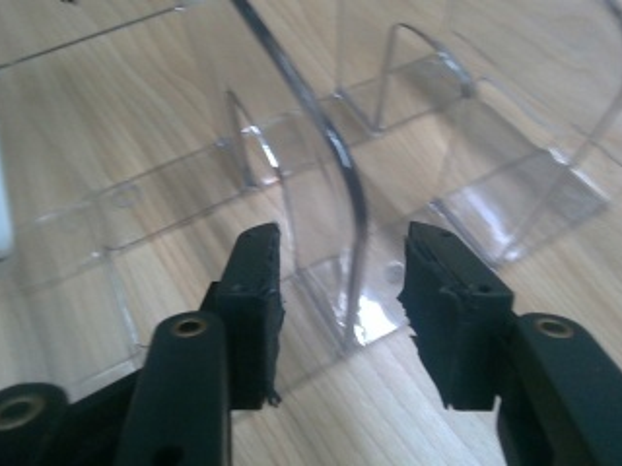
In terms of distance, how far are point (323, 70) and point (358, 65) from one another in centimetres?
2.4

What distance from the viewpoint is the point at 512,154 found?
0.238m

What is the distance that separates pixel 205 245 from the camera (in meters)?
0.214

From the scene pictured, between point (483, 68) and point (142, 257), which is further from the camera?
point (483, 68)

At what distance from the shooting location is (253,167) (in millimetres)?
238

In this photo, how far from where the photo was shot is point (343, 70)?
0.277 metres

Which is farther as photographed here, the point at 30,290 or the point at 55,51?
the point at 55,51

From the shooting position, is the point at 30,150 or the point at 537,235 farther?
the point at 30,150

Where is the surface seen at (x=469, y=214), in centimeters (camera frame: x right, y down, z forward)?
(8.2, -1.0, 21.9)

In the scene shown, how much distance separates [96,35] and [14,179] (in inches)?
5.23

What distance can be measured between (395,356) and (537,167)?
5.29 inches

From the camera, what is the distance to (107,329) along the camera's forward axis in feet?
0.634

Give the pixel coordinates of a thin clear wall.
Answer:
[346, 204]

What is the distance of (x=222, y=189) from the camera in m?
0.231

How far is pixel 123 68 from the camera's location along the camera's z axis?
28.6cm

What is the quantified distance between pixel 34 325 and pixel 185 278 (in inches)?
2.85

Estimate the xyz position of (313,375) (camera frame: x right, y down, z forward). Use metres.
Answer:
(0.001, 0.061, 0.180)

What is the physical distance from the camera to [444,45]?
0.287 m
